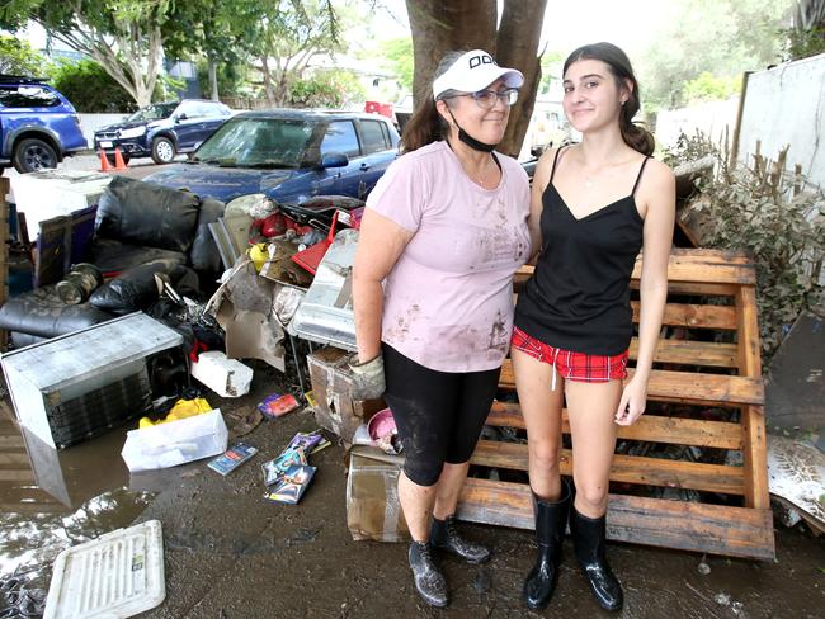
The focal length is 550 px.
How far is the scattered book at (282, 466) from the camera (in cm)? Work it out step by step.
Opposite edges: (263, 476), (305, 452)
Real span: about 26.6 cm
Apparent span = sqrt((305 - 263)^2 + (476 - 452)^2) = 48 px
Depth = focal length * real span / apparent span = 550 * 26.6 / 48 = 304.8 cm
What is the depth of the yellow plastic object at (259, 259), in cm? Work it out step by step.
Opposite edges: (259, 242), (259, 272)
Real span: about 21.3 cm
Apparent span = 272 - 242 = 30 px
Depth = focal length * real span / apparent span = 550 * 21.3 / 30 = 390.5 cm
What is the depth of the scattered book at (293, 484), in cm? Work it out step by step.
Opposite edges: (264, 497), (316, 467)
Real span: about 31.4 cm
Apparent span = sqrt((316 - 264)^2 + (497 - 467)^2) = 60 px
Depth = focal length * real span / apparent span = 550 * 31.4 / 60 = 287.8 cm
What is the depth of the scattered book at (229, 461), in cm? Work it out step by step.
Opposite edges: (214, 471), (252, 446)
Real span: about 26.0 cm
Apparent span = sqrt((252 - 214)^2 + (471 - 446)^2) = 45 px
Depth = focal length * real span / apparent span = 550 * 26.0 / 45 = 317.8 cm
